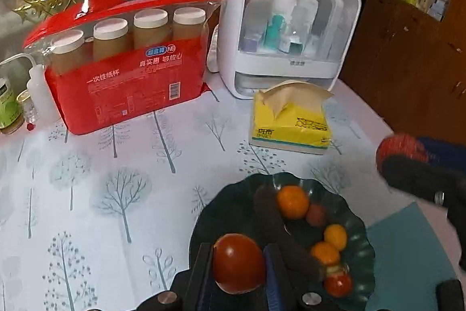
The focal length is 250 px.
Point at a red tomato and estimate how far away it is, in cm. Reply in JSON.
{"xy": [238, 269], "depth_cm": 10.4}
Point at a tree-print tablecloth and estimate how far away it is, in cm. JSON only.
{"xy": [83, 198], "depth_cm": 31.7}
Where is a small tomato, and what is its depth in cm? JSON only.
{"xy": [338, 284], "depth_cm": 26.0}
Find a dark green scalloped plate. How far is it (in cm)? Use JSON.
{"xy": [361, 259], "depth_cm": 28.9}
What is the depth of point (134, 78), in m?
0.351
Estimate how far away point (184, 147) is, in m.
0.394
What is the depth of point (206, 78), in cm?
52.6
